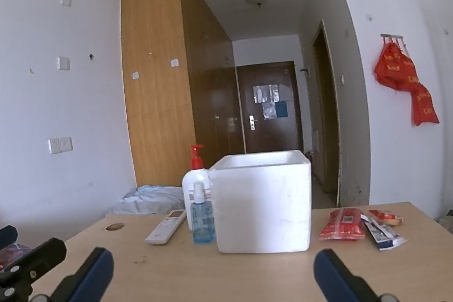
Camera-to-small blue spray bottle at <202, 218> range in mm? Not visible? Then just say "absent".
About 482 mm
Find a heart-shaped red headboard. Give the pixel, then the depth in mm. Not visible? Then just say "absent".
absent
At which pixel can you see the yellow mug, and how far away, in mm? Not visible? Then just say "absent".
absent
